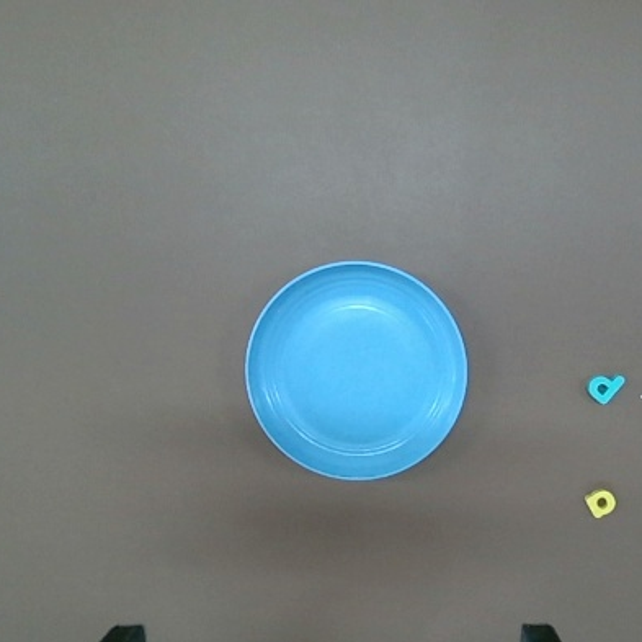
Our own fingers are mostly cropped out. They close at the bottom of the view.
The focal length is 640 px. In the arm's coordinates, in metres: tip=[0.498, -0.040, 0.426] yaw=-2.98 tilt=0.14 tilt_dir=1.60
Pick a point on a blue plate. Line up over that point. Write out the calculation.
Blue plate: pixel (358, 371)
Spot straight below the gripper: (372, 363)
Error right in the image ≈ -0.013 m
Error up in the image ≈ -0.008 m
Image right, in the arm's axes = (cos(yaw), sin(yaw)) = (cos(-2.98), sin(-2.98)) = (-0.987, -0.161)
Image up, in the arm's axes = (-sin(yaw), cos(yaw)) = (0.161, -0.987)
Move = error right * image right + error up * image up = -0.013 * (-0.987, -0.161) + (-0.008) * (0.161, -0.987) = (0.012, 0.010) m
Goal = tip + move = (0.498, -0.040) + (0.012, 0.010) = (0.510, -0.030) m
Distance to move = sqrt(0.012^2 + 0.010^2) = 0.016 m
Lined up before moving (within 0.02 m)? 0.016 < 0.02, so yes
